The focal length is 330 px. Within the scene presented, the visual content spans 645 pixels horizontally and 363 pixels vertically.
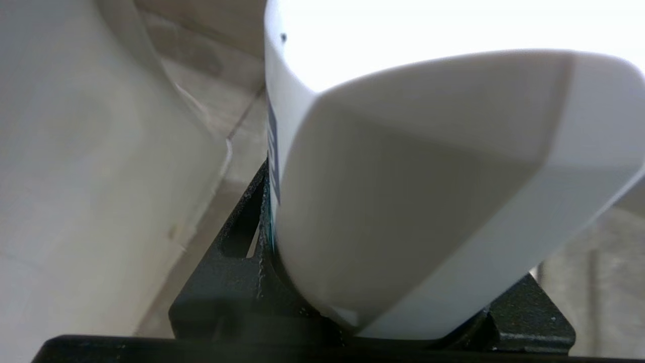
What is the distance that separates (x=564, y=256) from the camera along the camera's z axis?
406 millimetres

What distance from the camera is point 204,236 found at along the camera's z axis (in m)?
0.379

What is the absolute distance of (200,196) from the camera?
389mm

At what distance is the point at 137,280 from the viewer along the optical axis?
1.041ft

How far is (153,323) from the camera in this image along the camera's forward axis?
32.6 cm

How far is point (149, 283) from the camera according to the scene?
32.7 centimetres

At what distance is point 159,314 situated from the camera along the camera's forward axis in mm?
333

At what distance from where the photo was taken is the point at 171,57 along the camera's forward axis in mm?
497

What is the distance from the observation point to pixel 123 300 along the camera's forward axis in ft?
1.004
